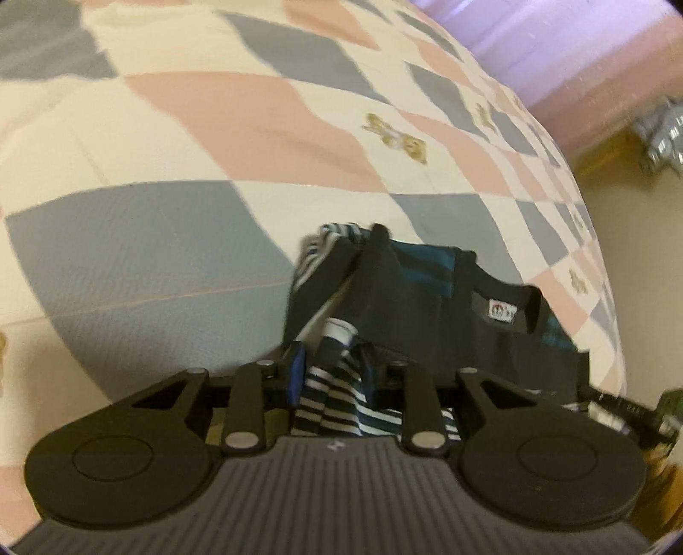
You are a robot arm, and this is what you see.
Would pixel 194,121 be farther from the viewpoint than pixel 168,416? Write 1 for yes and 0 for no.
1
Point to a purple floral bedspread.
No purple floral bedspread in view, so I can't say.
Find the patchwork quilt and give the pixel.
171,171
